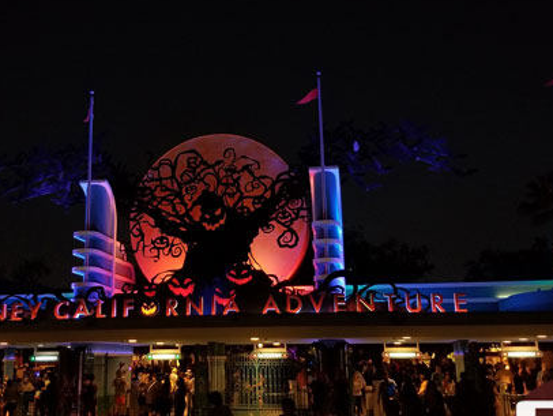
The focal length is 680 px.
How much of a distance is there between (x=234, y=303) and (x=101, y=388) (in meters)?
7.65

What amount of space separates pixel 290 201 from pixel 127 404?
36.0 ft

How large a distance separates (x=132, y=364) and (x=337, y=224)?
12.6 m

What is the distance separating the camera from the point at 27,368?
3331 centimetres

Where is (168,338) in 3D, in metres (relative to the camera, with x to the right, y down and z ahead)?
(-3.95, 4.77, 24.72)

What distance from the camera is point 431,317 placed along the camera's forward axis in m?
23.5

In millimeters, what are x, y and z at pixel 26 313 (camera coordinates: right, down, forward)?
(-9463, 3978, 25311)

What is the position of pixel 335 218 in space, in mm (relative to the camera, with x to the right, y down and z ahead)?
(2425, 449, 28463)

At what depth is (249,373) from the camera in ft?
80.8

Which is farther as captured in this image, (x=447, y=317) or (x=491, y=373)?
(x=491, y=373)

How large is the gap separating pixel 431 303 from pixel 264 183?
29.1ft

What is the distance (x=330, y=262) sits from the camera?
27.8 m

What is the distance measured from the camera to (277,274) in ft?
96.8

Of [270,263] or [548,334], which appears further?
[270,263]

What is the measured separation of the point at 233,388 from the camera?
24.7 meters

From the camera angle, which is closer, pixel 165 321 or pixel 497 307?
pixel 165 321

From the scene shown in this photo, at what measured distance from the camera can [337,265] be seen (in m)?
27.9

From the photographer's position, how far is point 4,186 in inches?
1262

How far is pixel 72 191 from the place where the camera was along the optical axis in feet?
104

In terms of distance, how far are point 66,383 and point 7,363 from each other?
716 cm

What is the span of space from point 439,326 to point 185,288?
9421mm
